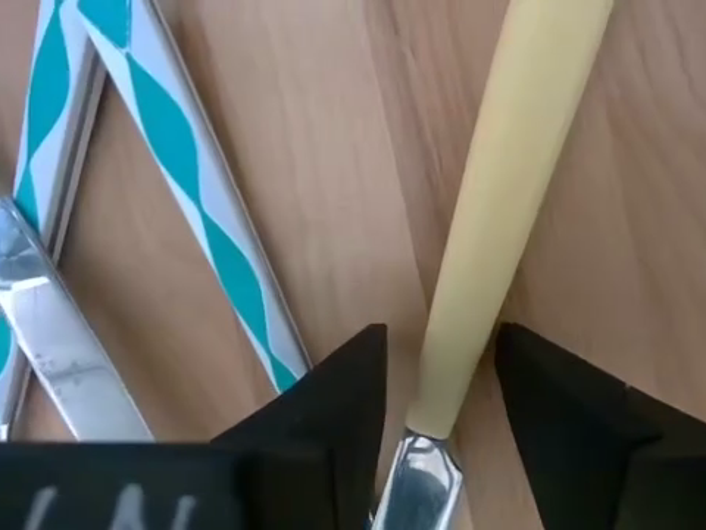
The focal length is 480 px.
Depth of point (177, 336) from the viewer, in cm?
Point (177, 336) lies at roughly 11.2 cm from the camera.
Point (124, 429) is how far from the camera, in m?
The distance between the lens and point (124, 429) is 0.113 m.
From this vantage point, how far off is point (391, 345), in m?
Along the camera's viewing axis, point (391, 345) is 0.098 m out.
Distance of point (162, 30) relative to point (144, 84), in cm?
From point (144, 84) to point (162, 30) it is 1.2 cm.
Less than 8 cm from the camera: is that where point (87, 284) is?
no
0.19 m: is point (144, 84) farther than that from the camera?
no
